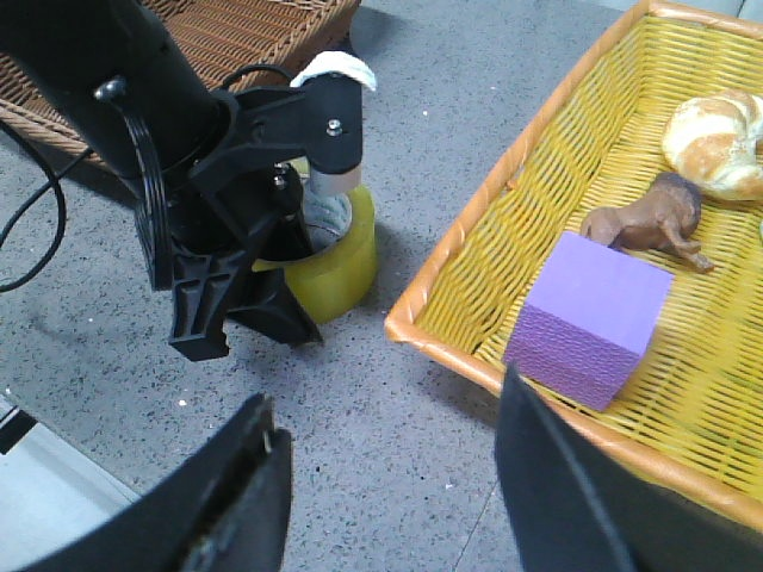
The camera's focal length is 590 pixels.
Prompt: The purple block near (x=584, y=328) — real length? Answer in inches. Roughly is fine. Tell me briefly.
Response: Approximately 3 inches.

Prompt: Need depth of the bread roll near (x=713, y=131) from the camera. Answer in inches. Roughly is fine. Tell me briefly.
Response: About 16 inches.

